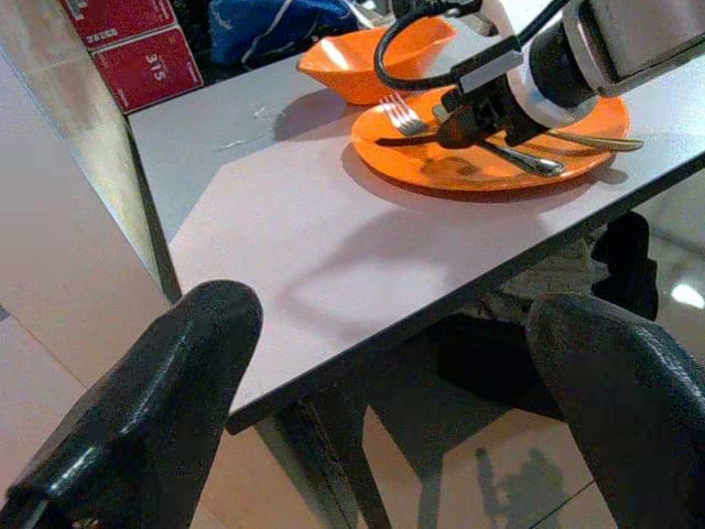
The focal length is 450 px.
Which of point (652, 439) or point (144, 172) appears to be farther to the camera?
point (144, 172)

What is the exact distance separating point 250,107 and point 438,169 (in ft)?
1.208

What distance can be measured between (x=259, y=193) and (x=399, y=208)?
14.2 centimetres

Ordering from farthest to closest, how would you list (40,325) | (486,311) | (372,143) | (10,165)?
(486,311), (372,143), (40,325), (10,165)

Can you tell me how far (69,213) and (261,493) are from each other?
1.395 feet

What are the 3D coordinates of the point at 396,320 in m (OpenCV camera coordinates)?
(0.021, 0.031, 0.256)

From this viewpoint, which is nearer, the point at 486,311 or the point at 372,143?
the point at 372,143

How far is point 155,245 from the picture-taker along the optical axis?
15.84 inches

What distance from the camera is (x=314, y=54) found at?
554mm

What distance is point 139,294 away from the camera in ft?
1.129

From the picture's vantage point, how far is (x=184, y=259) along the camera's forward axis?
1.130ft

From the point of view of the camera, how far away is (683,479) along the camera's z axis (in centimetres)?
6.1

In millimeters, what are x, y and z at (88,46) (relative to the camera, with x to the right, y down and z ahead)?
(-440, -357, 729)

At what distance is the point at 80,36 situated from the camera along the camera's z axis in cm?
71.9

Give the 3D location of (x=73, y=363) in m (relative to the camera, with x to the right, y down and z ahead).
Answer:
(-0.223, 0.076, 0.351)

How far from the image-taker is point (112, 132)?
1.715 ft

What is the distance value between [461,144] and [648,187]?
5.16 inches

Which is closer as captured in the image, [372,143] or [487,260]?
[487,260]

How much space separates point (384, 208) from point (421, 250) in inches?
2.40

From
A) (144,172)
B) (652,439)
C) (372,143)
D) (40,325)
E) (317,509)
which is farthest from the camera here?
(317,509)

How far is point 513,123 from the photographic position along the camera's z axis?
278 millimetres

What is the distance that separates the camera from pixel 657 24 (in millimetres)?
195
